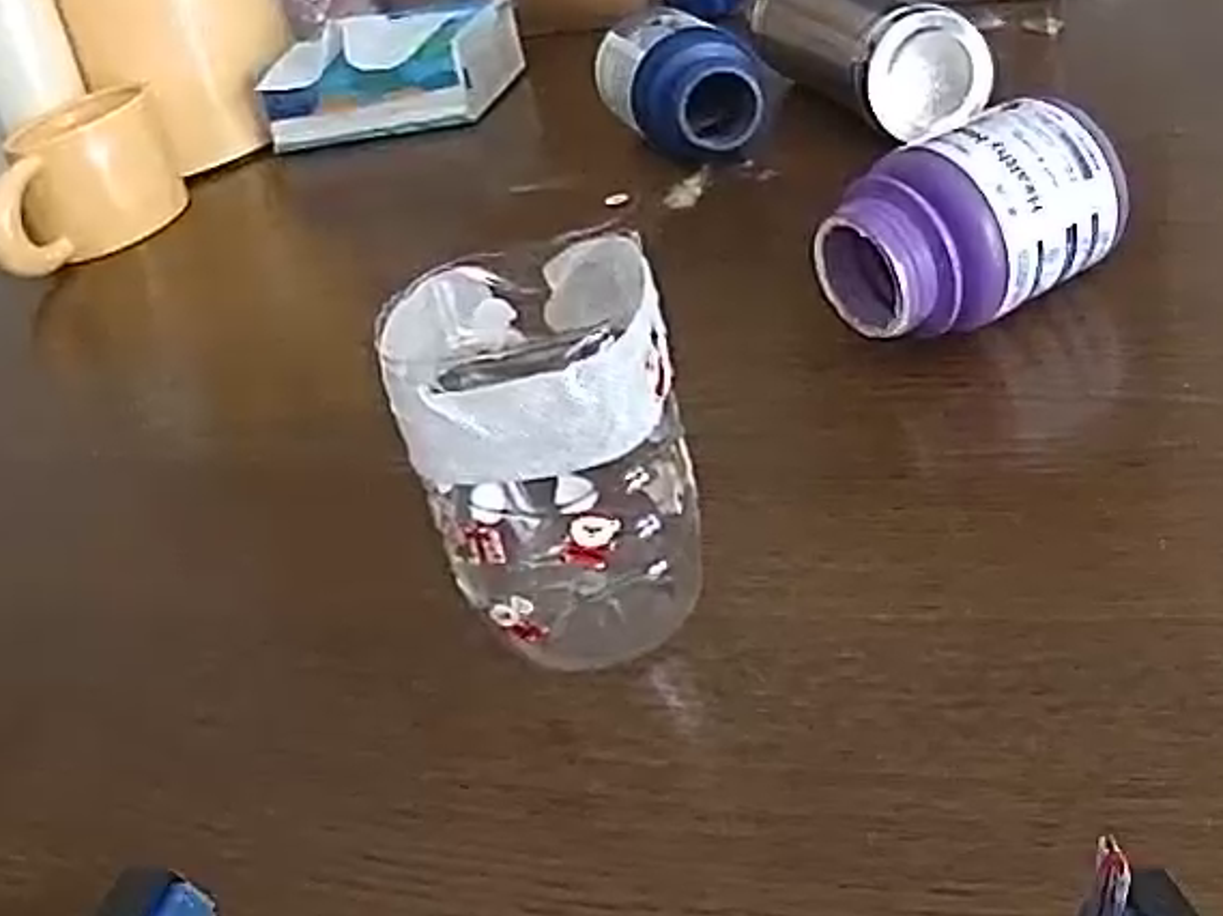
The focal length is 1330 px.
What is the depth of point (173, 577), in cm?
39.5
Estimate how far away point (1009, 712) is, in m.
0.280
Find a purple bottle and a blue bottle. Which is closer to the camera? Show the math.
Purple bottle: pixel (974, 216), depth ≈ 37.7 cm
Blue bottle: pixel (684, 80), depth ≈ 53.9 cm
Depths: 37.7 < 53.9
Closer to the camera: purple bottle
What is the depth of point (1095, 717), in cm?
27.3
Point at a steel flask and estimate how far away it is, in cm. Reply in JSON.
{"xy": [873, 48], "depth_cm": 52.1}
